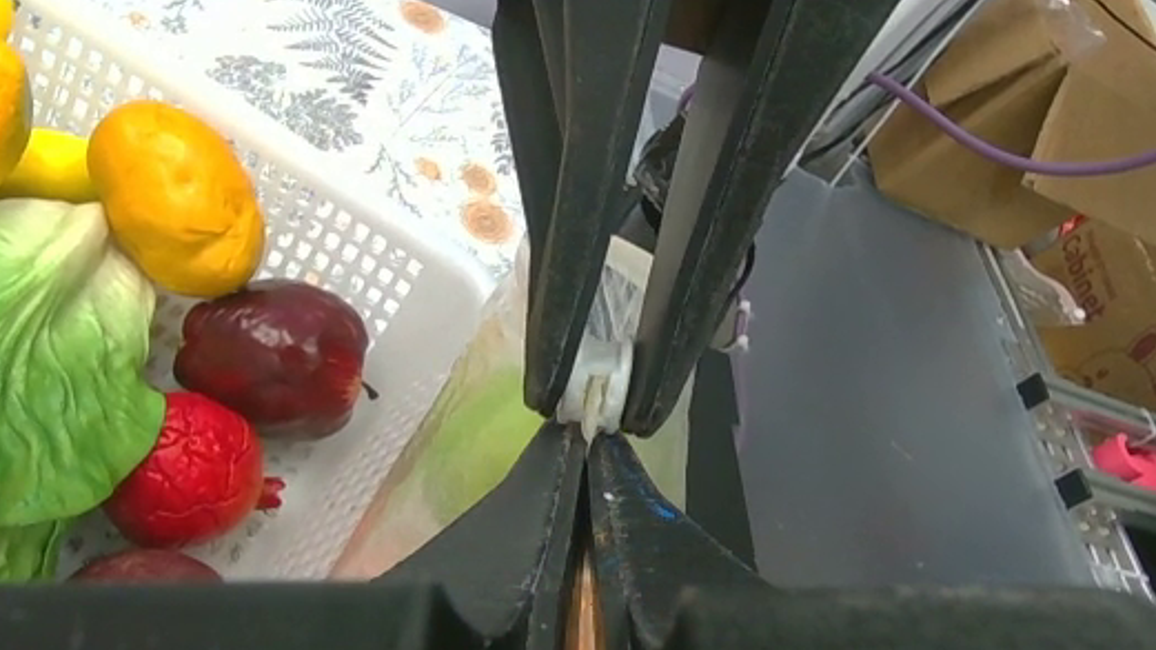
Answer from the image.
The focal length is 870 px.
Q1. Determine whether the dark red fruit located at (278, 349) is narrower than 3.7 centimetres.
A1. no

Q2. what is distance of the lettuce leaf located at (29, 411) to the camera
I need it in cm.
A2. 30.1 centimetres

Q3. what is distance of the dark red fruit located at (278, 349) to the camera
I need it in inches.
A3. 15.3 inches

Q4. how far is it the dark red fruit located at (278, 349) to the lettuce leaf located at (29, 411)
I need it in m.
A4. 0.105 metres

